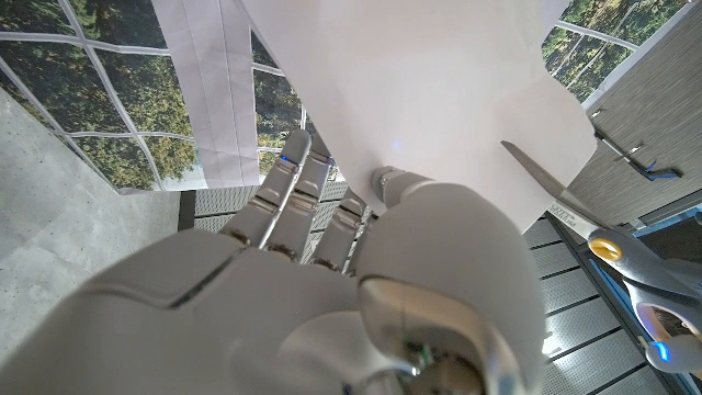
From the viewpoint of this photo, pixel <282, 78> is 55.1 centimeters away.
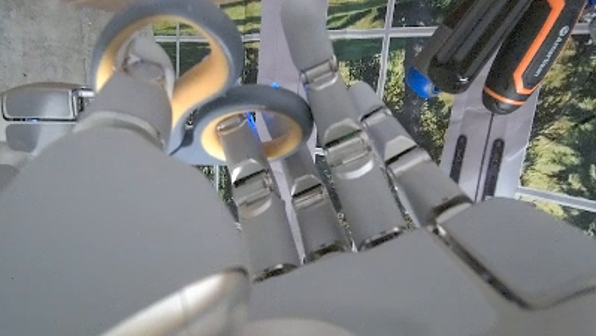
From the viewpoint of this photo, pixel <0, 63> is 63.1 centimeters away.
